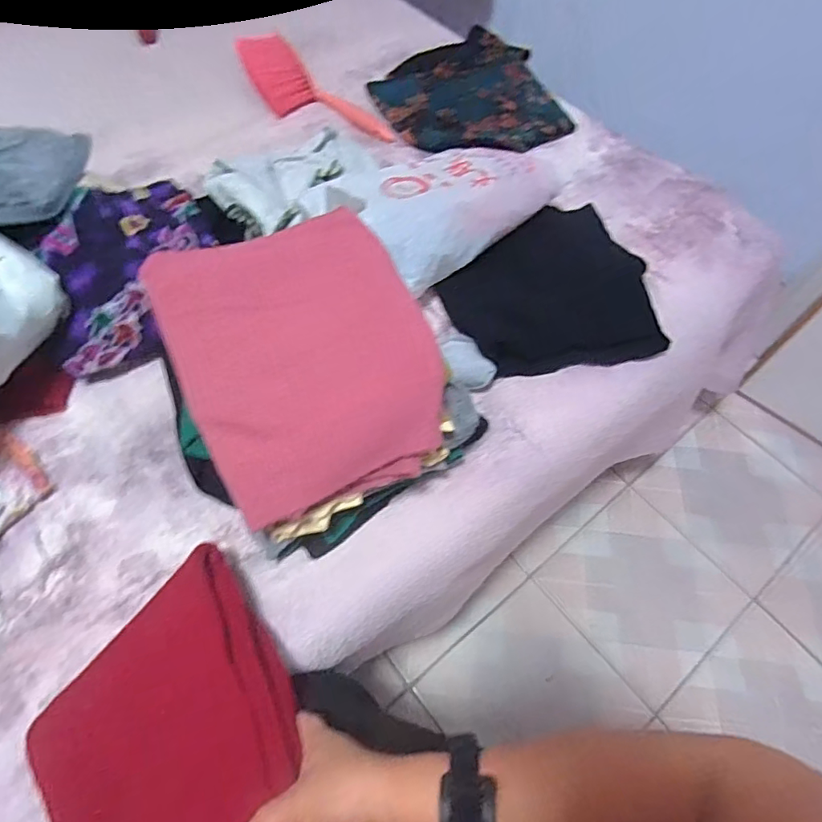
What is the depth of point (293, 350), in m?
0.52
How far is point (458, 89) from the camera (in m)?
0.95
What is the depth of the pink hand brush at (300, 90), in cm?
98.4
